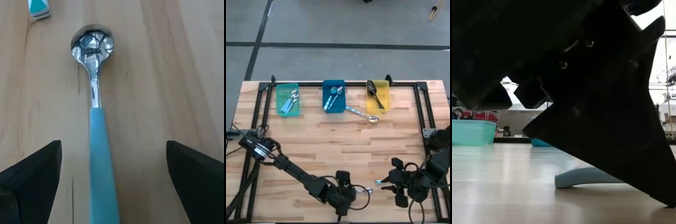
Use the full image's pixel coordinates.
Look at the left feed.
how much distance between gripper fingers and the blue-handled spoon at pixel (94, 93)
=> approx 4 cm
